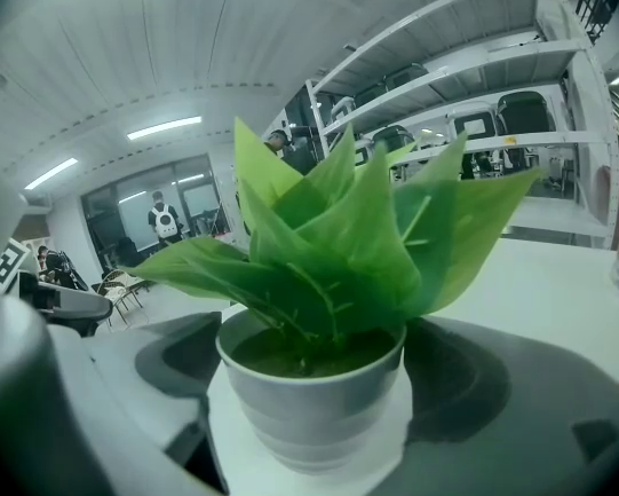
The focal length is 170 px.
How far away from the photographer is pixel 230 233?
393.4 centimetres

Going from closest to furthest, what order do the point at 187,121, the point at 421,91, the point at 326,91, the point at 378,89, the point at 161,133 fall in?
the point at 421,91 → the point at 378,89 → the point at 326,91 → the point at 187,121 → the point at 161,133

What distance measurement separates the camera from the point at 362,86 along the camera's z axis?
124.4 centimetres

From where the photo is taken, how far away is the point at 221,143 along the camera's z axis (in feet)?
11.84

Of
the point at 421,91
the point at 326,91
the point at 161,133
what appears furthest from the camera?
the point at 161,133

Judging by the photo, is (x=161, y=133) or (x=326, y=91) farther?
(x=161, y=133)

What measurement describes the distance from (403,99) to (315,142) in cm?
509.9

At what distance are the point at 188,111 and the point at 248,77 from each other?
3.914ft

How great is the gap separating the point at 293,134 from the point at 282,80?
2.92m

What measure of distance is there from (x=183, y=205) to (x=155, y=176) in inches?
41.73

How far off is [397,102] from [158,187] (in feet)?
16.28

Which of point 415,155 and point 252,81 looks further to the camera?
point 252,81

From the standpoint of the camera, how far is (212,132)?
10.181 feet

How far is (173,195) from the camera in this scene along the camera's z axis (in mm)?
3473

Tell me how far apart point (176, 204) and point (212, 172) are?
119.8 cm

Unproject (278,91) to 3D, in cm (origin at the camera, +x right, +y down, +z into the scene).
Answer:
(-55.0, -272.2, 229.8)

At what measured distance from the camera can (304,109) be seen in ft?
16.04

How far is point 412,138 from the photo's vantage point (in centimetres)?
106.0

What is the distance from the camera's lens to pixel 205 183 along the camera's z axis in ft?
12.33

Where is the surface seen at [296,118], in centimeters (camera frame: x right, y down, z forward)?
(-42.5, -426.9, 480.7)

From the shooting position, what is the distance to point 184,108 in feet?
6.18

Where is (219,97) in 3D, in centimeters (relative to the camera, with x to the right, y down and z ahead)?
(-144.6, -233.1, 195.4)

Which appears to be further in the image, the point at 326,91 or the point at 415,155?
the point at 326,91
